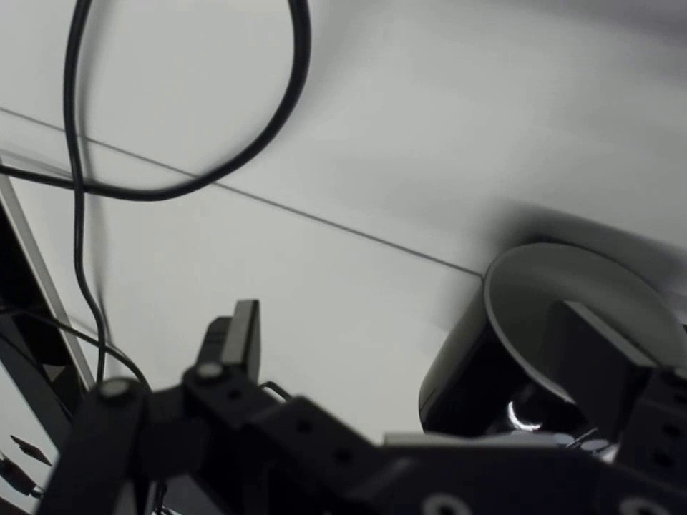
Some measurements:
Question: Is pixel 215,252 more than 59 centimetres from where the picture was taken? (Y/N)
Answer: N

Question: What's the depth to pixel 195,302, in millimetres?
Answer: 421 millimetres

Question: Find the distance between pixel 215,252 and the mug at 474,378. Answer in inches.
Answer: 8 inches

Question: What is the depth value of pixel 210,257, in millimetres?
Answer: 371 millimetres

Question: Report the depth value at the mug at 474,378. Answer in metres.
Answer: 0.23 metres

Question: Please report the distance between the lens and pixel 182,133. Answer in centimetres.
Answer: 30 centimetres

